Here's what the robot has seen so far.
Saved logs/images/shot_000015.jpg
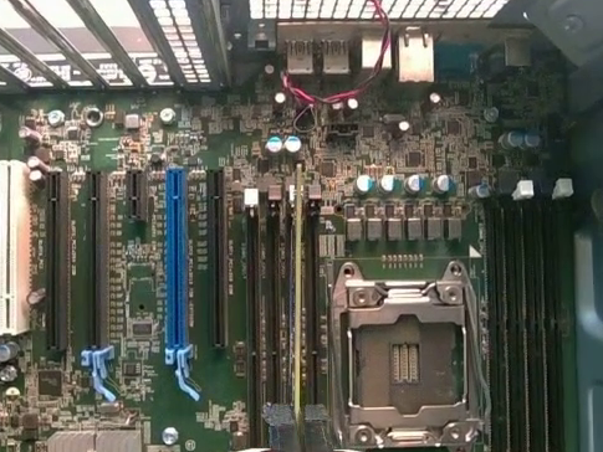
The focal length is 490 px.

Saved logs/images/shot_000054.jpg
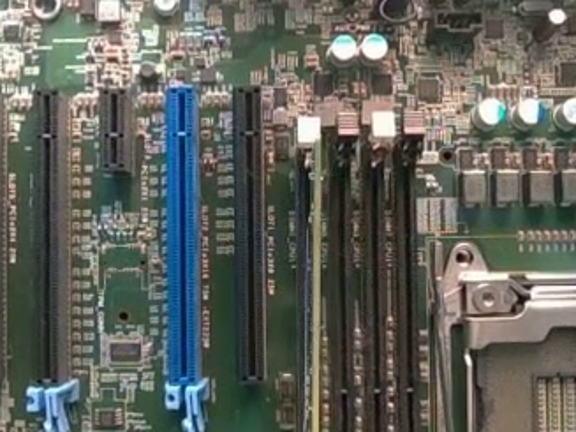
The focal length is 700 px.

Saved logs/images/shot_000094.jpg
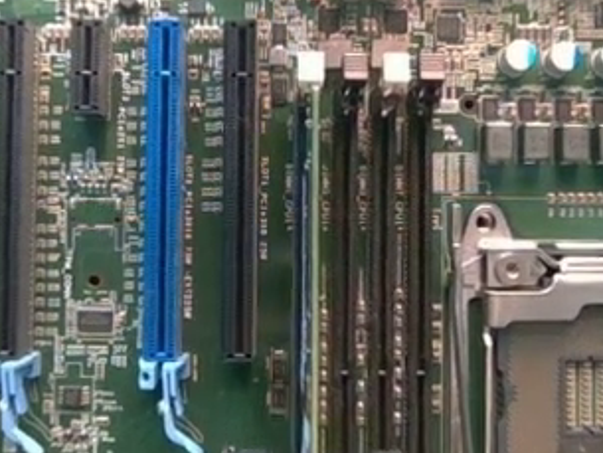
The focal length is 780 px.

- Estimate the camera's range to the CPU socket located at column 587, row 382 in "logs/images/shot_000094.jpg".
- roughly 218 mm
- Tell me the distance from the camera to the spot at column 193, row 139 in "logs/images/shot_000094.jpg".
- roughly 213 mm
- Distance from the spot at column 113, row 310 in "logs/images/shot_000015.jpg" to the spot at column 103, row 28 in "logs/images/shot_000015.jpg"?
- roughly 137 mm
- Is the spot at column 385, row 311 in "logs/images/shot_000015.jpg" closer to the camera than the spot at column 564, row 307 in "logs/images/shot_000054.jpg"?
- no
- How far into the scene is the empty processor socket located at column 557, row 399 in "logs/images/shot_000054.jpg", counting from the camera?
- roughly 217 mm
